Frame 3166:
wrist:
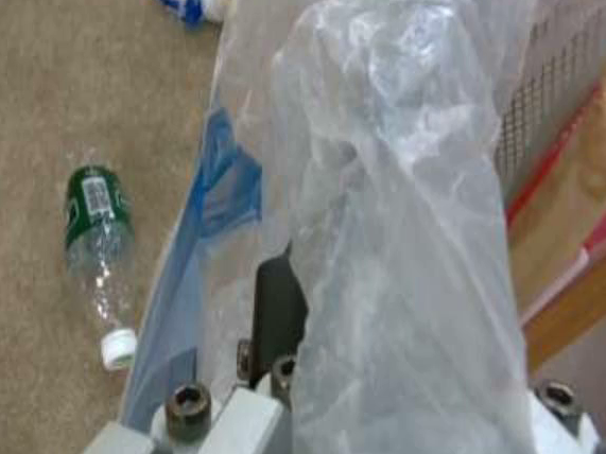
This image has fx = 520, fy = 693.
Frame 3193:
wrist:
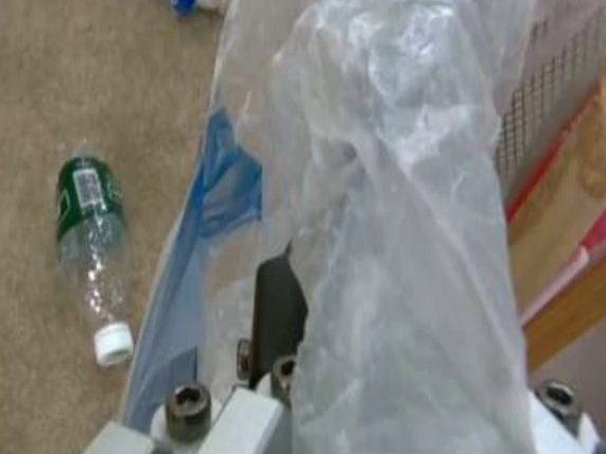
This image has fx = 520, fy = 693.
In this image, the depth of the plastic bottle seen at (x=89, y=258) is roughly 43 cm.
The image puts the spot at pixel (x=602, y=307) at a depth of 15 cm.
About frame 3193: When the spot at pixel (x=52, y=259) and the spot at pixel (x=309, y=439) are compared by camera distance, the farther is the spot at pixel (x=52, y=259).
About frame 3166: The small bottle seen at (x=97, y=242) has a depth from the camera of 44 cm.
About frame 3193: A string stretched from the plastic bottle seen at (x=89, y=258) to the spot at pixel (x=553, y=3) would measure 38 cm.
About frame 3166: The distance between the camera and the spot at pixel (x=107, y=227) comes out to 45 cm.
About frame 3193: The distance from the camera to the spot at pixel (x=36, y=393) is 42 cm.
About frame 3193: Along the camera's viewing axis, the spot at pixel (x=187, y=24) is 62 cm out.
